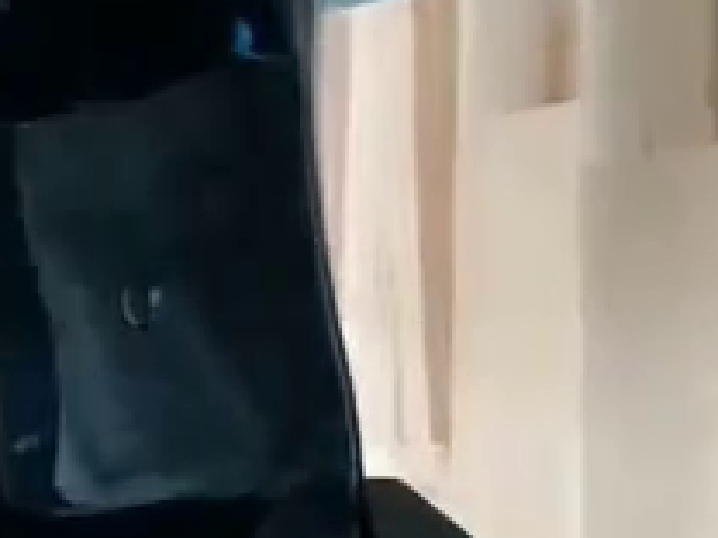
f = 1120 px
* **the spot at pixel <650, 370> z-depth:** 34.4 centimeters
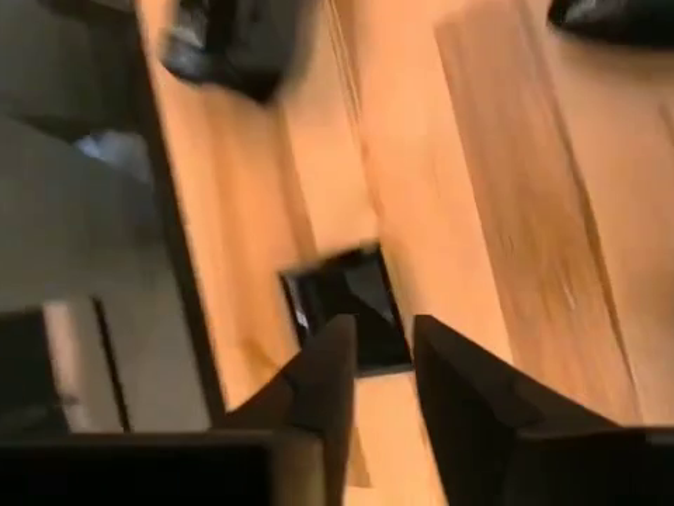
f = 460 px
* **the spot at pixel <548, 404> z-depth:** 6.3 centimeters
